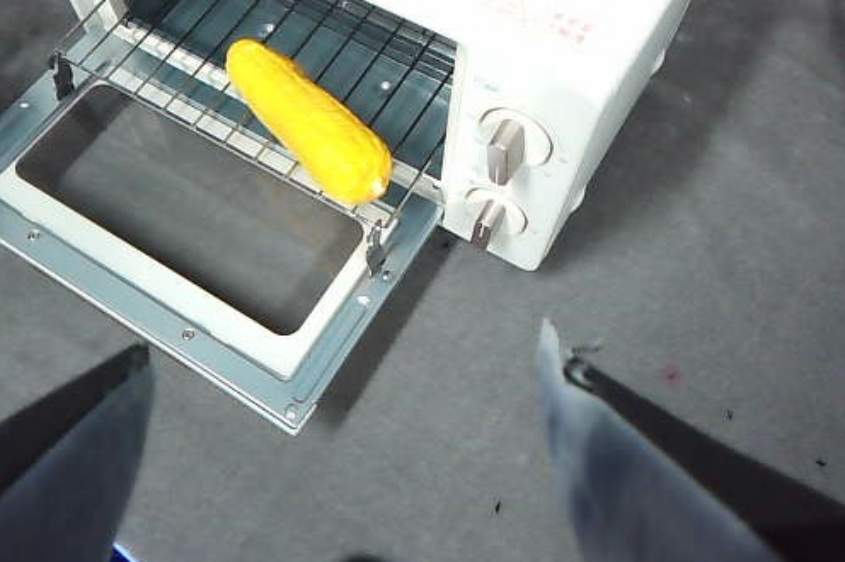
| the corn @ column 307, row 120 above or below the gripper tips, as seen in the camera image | above |
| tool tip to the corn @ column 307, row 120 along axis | 30 centimeters |
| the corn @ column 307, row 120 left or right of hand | left |
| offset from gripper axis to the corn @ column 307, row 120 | left by 2 centimeters; down by 3 centimeters |
